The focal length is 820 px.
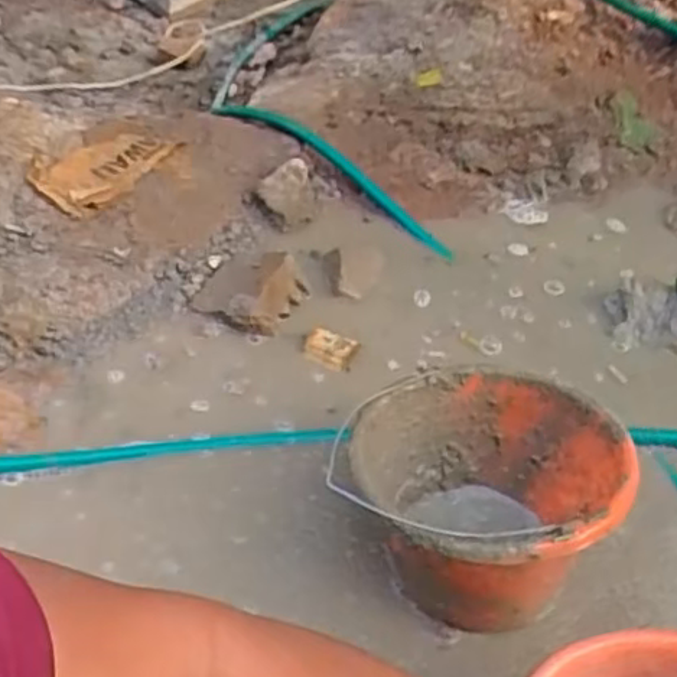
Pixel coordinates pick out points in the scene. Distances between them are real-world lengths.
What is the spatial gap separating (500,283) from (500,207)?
16.6cm

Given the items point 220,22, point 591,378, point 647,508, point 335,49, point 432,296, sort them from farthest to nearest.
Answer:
1. point 220,22
2. point 335,49
3. point 432,296
4. point 591,378
5. point 647,508

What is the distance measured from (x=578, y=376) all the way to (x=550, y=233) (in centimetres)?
26.8

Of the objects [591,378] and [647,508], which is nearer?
[647,508]

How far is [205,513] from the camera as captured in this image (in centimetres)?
81.6

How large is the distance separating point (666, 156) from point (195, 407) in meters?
0.814

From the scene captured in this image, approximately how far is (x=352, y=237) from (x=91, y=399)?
1.344ft

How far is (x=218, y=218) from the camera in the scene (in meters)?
1.152

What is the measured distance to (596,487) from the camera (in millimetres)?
774

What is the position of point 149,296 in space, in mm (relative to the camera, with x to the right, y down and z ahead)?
(-237, -52, 1030)

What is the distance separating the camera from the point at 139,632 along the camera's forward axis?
294 mm

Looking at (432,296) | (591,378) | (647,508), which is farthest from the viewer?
(432,296)

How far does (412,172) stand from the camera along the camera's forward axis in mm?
1192

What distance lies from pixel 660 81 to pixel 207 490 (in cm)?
101.6

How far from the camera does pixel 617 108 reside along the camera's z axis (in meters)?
1.306

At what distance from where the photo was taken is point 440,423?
0.813 meters

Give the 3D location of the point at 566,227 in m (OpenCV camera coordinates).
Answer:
(0.317, -0.154, 1.145)

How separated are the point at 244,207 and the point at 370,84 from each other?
0.362 metres

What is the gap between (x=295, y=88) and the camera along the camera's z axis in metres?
1.419

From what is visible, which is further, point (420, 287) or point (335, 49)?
point (335, 49)

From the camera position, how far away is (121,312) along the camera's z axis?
1.014 metres

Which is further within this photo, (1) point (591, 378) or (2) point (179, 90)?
(2) point (179, 90)

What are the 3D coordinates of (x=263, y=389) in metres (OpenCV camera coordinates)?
(-0.086, 0.058, 0.936)
